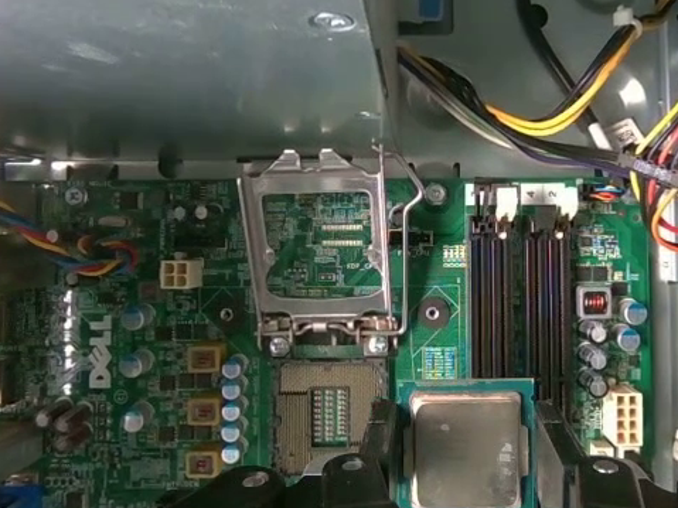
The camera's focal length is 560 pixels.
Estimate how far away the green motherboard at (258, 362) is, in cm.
20.3
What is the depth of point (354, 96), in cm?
12.2
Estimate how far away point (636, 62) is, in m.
0.221
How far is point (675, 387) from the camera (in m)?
0.220
